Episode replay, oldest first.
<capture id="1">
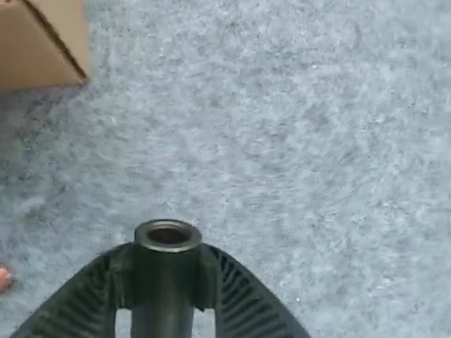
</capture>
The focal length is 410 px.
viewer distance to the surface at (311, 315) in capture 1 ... 156 millimetres
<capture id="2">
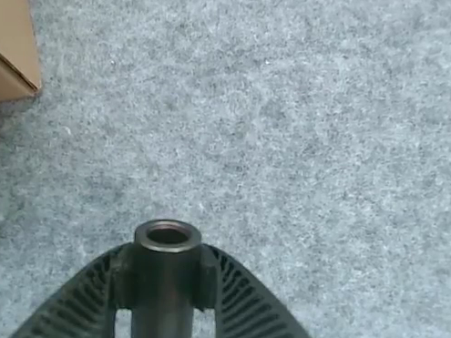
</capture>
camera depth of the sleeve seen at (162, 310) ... 112 millimetres
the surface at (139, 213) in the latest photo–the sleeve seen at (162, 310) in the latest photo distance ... 51 millimetres
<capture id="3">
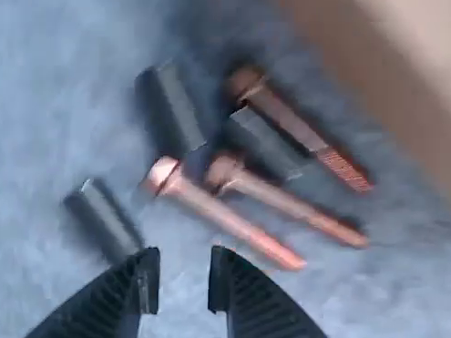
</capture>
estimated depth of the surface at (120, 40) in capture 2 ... 164 millimetres
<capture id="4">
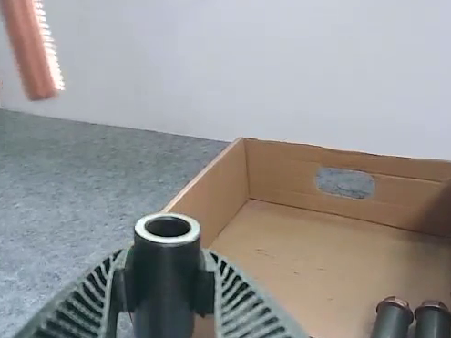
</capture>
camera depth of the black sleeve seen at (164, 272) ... 110 millimetres
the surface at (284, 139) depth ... 490 millimetres
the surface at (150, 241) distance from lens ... 108 millimetres
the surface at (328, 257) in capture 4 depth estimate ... 309 millimetres
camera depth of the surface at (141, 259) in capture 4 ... 112 millimetres
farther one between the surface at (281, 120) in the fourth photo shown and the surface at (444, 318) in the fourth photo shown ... the surface at (281, 120) in the fourth photo shown
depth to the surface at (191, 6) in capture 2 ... 168 millimetres
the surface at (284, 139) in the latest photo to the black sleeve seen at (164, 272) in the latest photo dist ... 395 millimetres
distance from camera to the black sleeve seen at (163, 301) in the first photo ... 111 millimetres
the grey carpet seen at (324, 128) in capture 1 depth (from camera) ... 164 millimetres
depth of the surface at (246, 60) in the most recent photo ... 472 millimetres
